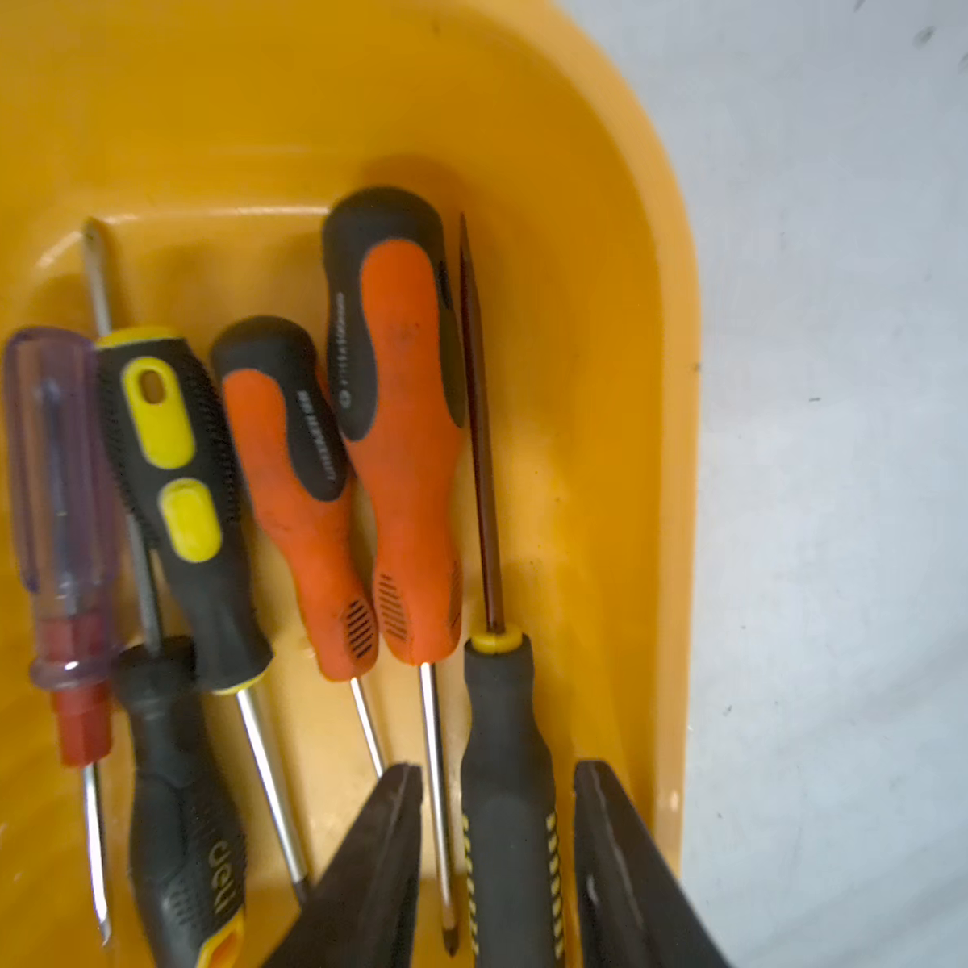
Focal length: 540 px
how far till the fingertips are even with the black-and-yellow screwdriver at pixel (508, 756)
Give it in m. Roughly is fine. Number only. 0.03
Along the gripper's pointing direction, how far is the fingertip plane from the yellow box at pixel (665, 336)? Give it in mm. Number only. 21
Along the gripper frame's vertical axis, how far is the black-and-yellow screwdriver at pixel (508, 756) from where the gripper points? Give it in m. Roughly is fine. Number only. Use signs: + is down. 0.03
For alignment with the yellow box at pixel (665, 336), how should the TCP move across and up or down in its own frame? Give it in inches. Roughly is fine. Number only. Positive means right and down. [1, -3]
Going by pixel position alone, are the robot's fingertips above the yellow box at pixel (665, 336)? no
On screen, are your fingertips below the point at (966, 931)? no
